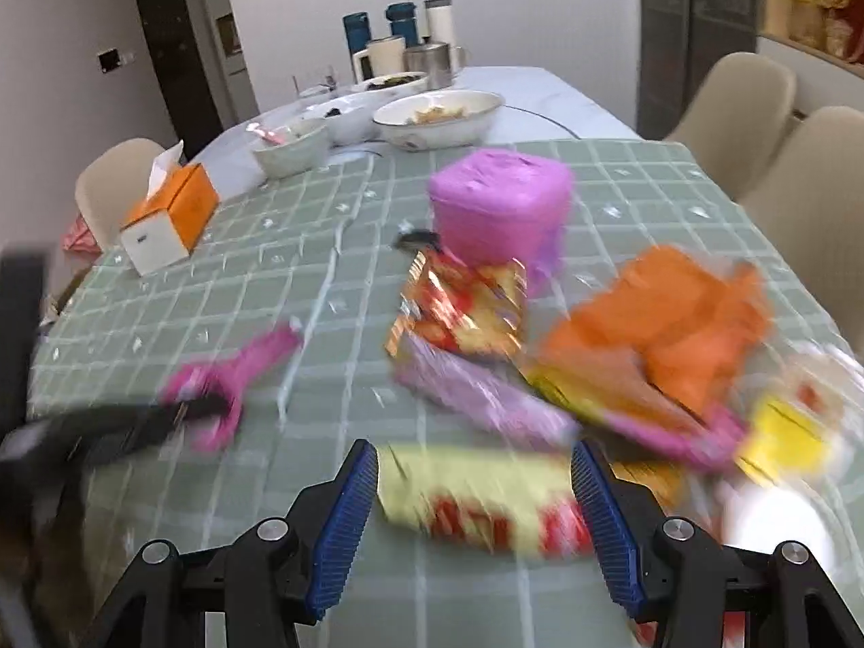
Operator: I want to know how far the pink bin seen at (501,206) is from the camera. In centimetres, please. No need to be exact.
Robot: 24
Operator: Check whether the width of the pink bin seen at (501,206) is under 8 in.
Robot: yes
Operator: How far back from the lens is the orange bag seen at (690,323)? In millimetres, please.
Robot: 223
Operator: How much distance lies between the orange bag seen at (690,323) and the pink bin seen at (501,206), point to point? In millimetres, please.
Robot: 130
